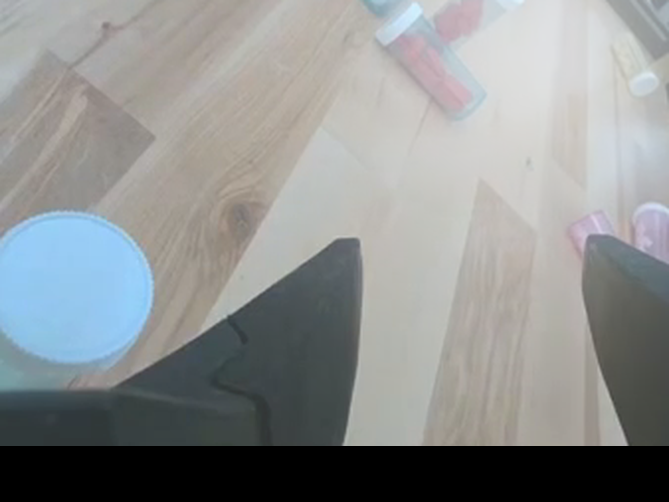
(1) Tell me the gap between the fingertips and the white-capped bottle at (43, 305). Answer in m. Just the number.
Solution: 0.069
